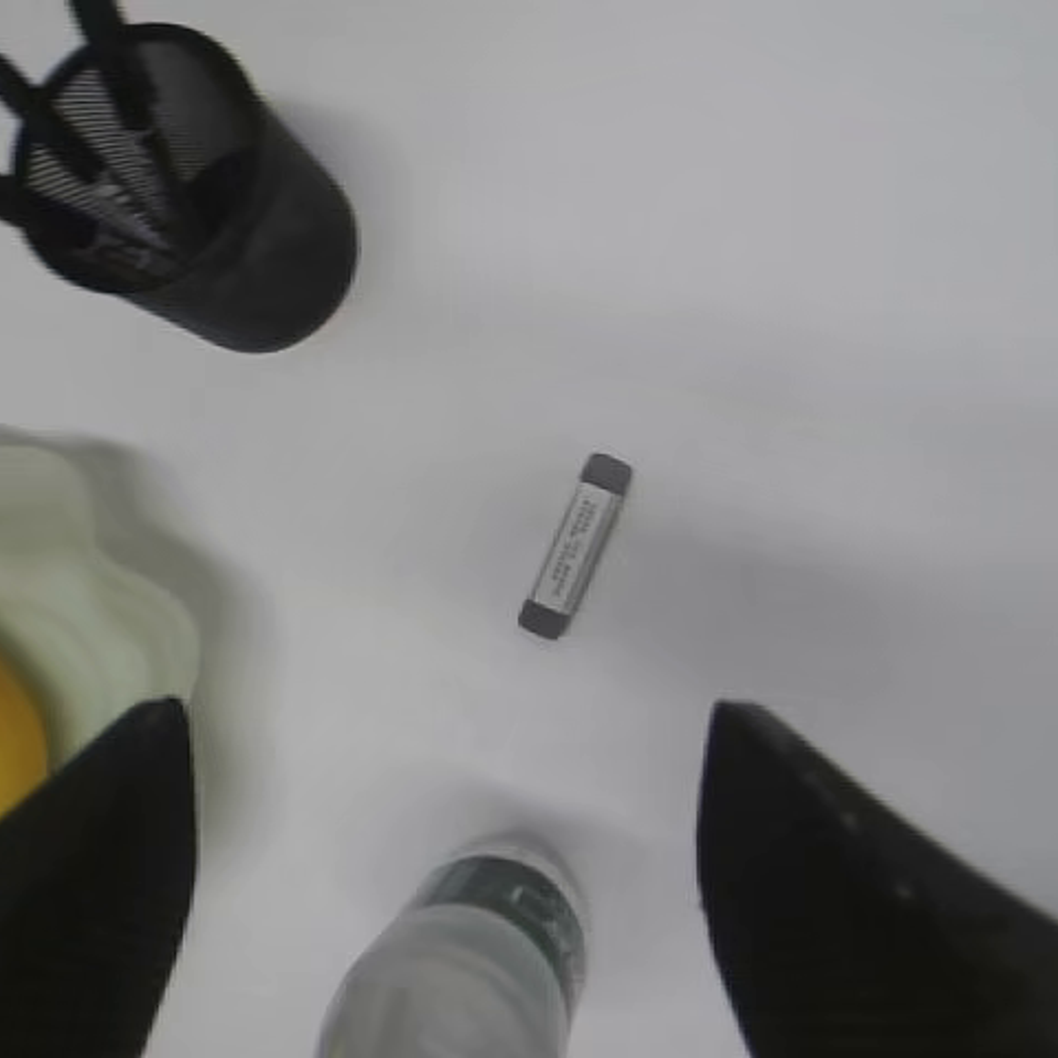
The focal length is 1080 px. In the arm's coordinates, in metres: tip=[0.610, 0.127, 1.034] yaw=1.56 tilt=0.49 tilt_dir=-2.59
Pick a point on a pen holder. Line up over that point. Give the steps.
Pen holder: at (252, 281)
Going straight down, the gripper lands at: (632, 626)
Error right in the image: about -0.112 m
Error up in the image: about 0.110 m
Image right, in the arm's axes = (cos(yaw), sin(yaw)) = (cos(1.56), sin(1.56)) = (0.011, 1.000)
Image up, in the arm's axes = (-sin(yaw), cos(yaw)) = (-1.000, 0.011)
Move = error right * image right + error up * image up = -0.112 * (0.011, 1.000) + 0.110 * (-1.000, 0.011) = (-0.111, -0.111) m
New position = tip + move = (0.610, 0.127) + (-0.111, -0.111) = (0.499, 0.016) m
Length of the move = sqrt((-0.111)^2 + (-0.111)^2) = 0.157 m
Already lined up (within 0.02 m)? 0.157 >= 0.02, so no
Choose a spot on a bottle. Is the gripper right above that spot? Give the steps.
Bottle: at (472, 975)
Going straight down, the gripper lands at: (632, 626)
Error right in the image: about -0.026 m
Error up in the image: about -0.071 m
Image right, in the arm's axes = (cos(yaw), sin(yaw)) = (cos(1.56), sin(1.56)) = (0.011, 1.000)
Image up, in the arm's axes = (-sin(yaw), cos(yaw)) = (-1.000, 0.011)
Move = error right * image right + error up * image up = -0.026 * (0.011, 1.000) + (-0.071) * (-1.000, 0.011) = (0.071, -0.027) m
New position = tip + move = (0.610, 0.127) + (0.071, -0.027) = (0.681, 0.100) m
Length of the move = sqrt(0.071^2 + (-0.027)^2) = 0.076 m
Lined up (within 0.02 m)? 0.076 >= 0.02, so no
